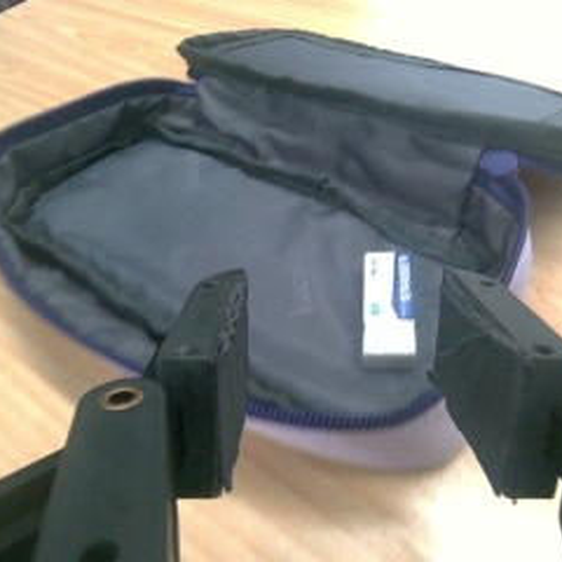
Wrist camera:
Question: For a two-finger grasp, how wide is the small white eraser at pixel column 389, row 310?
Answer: 16 millimetres.

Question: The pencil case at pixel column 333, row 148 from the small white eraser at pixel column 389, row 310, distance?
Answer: 91 millimetres.

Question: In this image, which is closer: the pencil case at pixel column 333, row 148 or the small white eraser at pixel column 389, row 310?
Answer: The small white eraser.

